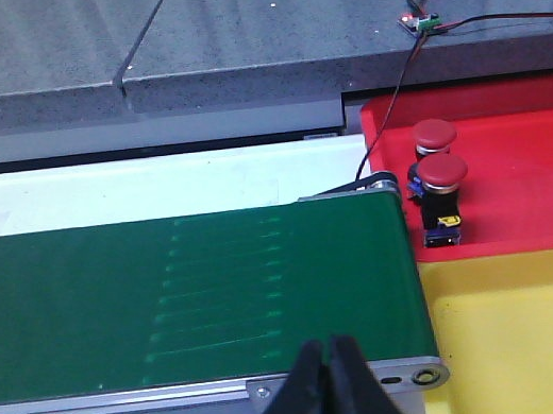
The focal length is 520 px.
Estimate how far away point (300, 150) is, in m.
0.580
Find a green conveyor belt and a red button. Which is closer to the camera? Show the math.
Green conveyor belt: pixel (151, 303), depth ≈ 34.2 cm
Red button: pixel (441, 170), depth ≈ 40.0 cm
Comparison: 34.2 < 40.0
Closer to the camera: green conveyor belt
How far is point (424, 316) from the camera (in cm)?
31.4
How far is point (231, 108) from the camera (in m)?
0.567
